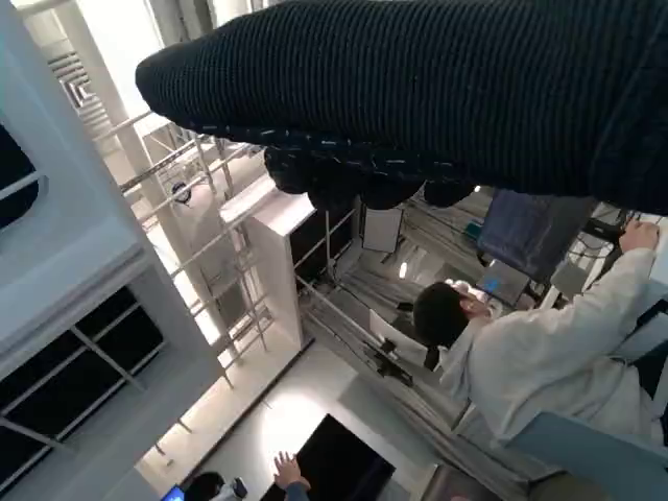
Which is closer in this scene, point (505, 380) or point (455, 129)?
point (455, 129)

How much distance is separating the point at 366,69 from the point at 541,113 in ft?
0.092

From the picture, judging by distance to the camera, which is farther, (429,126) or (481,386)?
(481,386)

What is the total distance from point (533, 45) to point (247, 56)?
0.050m

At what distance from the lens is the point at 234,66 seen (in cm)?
8.1

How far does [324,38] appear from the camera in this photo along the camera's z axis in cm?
7.2

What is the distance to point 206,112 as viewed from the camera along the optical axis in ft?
0.290

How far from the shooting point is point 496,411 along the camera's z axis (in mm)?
1083

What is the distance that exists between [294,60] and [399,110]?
22mm

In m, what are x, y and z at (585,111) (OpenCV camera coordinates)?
(0.035, -0.019, 0.058)

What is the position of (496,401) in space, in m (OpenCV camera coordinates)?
(0.421, 0.393, 1.079)

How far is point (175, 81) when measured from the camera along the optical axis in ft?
0.290

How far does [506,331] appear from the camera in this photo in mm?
1063

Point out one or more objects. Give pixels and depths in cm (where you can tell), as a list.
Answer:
- glove [439,85]: 6.7 cm
- seated person [531,354]

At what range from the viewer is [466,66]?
0.210 ft

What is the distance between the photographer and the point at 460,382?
46.55 inches

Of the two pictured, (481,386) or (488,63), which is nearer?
(488,63)
